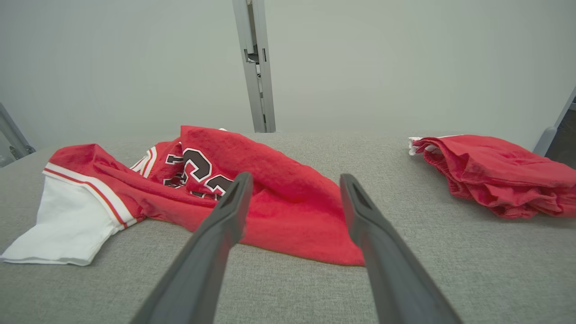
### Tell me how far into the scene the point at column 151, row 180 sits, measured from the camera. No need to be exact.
29 cm

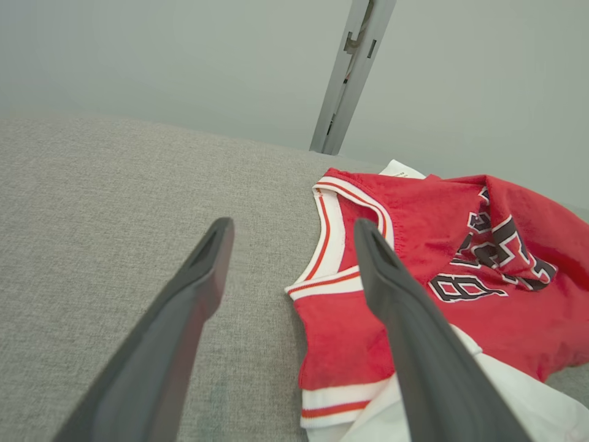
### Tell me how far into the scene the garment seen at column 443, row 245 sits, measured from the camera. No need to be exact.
25 cm

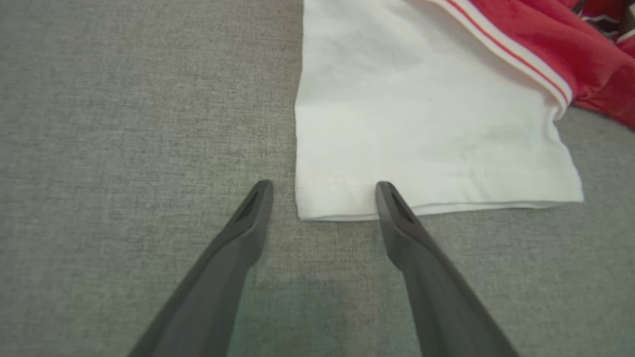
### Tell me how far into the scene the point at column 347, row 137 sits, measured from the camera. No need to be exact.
11 cm

